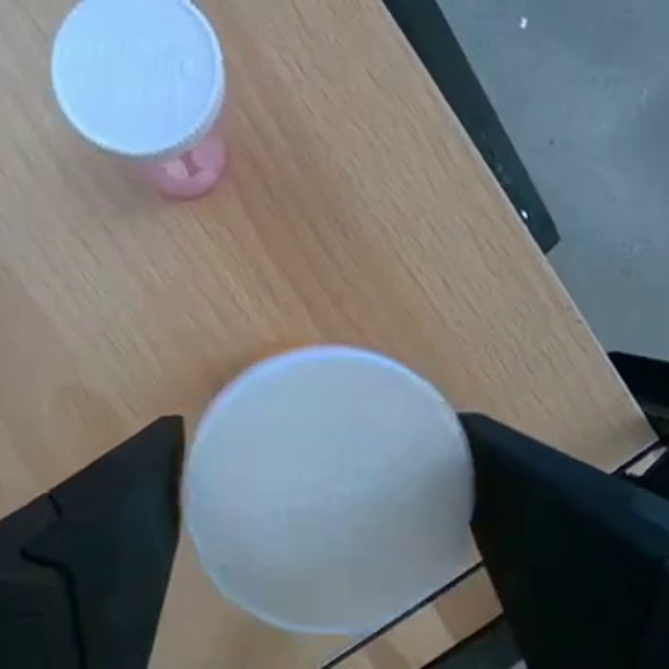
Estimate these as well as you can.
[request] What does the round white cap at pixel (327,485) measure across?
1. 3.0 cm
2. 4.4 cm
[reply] 2. 4.4 cm
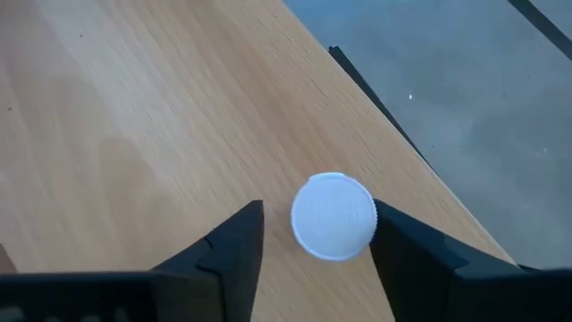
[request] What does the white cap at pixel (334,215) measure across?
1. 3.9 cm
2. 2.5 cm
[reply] 2. 2.5 cm
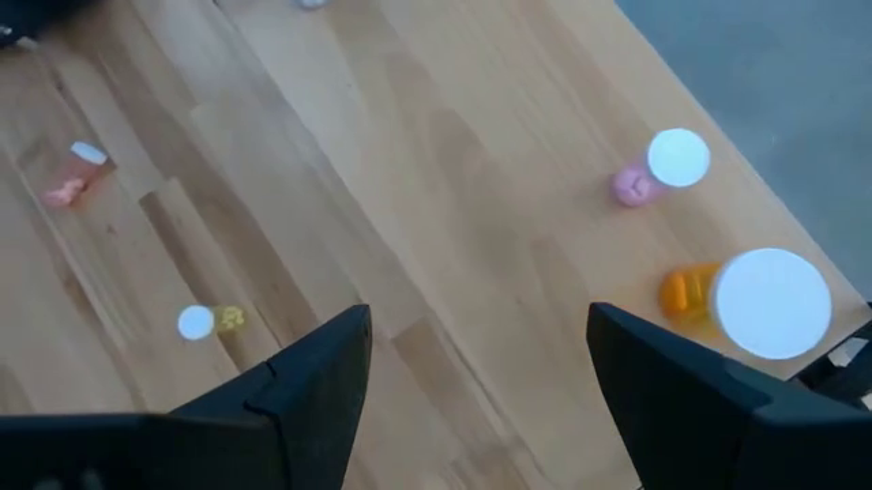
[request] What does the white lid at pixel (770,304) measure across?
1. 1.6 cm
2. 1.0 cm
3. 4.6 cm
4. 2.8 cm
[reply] 3. 4.6 cm
